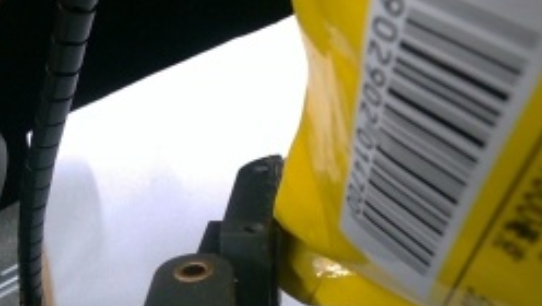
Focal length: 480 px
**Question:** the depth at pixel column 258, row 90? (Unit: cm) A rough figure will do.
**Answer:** 34 cm

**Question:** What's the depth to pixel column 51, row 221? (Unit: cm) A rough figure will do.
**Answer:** 30 cm

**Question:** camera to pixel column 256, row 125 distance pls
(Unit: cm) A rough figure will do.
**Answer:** 32 cm

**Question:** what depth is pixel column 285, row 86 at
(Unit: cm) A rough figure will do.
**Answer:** 34 cm

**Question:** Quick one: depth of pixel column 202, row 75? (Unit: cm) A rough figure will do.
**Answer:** 38 cm

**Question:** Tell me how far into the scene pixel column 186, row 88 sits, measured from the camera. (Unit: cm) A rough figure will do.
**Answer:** 37 cm

